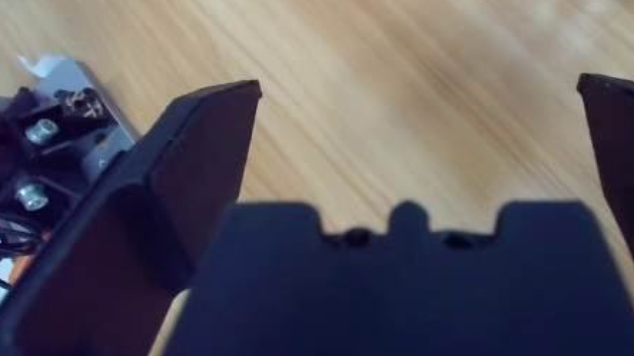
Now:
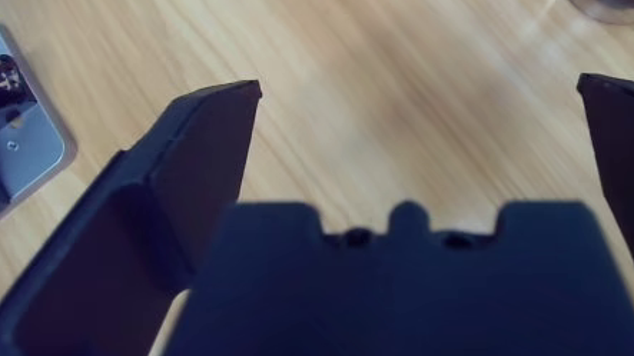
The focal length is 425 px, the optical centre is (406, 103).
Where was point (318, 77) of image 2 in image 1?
[350, 78]
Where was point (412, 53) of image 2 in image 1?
[433, 47]
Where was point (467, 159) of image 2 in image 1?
[492, 140]
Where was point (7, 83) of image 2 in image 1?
[93, 112]
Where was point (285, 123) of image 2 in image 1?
[325, 123]
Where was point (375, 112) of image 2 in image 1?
[404, 104]
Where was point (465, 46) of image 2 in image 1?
[482, 34]
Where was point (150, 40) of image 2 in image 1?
[204, 61]
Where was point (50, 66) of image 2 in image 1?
[125, 93]
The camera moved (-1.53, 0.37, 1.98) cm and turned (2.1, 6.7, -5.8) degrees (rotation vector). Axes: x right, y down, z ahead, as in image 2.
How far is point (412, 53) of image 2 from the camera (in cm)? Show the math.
In image 1: (433, 47)
Lens distortion: small
Corrected for the turn = (433, 47) rotated by (-2.1, -6.7, 5.8) degrees = (388, 63)
Shift in x = 388 - 412 = -24 px
Pixels from centre = 388 - 406 = -18 px
Depth = (focal length × move right - pixels from centre × move ahead) / shift = (425 × (-1.53) - (-18) × 1.98) / (-24) = (-650.25 - (-35.64)) / (-24) = -614.61 / (-24) = 25.6 cm
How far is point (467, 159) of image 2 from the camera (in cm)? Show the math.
In image 1: (492, 140)
Lens distortion: small
Corrected for the turn = (492, 140) rotated by (-2.1, -6.7, 5.8) degrees = (437, 161)
Shift in x = 437 - 467 = -30 px
Pixels from centre = 437 - 406 = 31 px
Depth = (focal length × move right - pixels from centre × move ahead) / shift = (425 × (-1.53) - 31 × 1.98) / (-30) = (-650.25 - 61.38) / (-30) = -711.63 / (-30) = 23.7 cm
